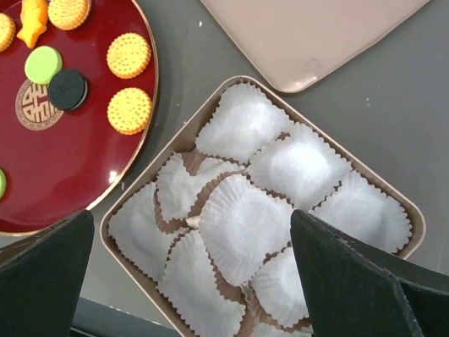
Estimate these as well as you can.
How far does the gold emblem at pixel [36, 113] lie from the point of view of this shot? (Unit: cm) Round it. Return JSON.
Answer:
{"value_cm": 37}
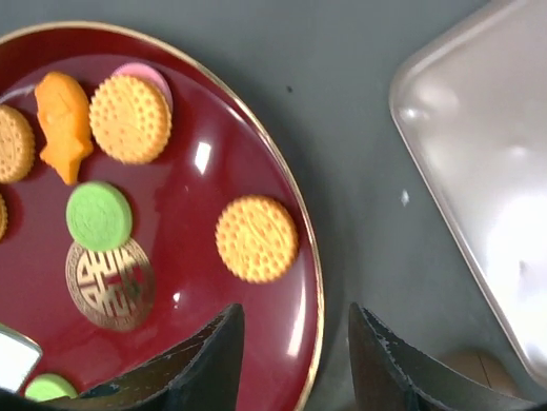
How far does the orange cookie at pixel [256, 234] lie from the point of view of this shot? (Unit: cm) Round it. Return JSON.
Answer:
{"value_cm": 23}
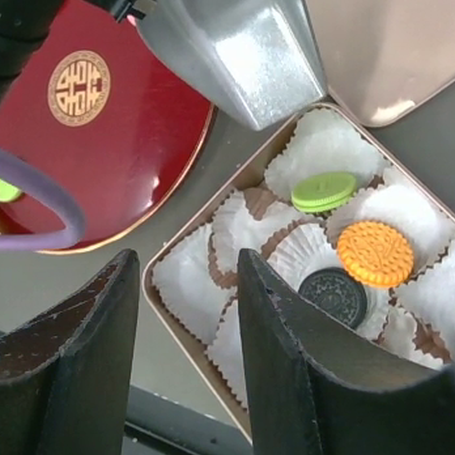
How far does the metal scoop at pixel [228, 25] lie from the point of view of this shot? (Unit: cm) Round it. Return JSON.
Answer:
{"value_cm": 28}
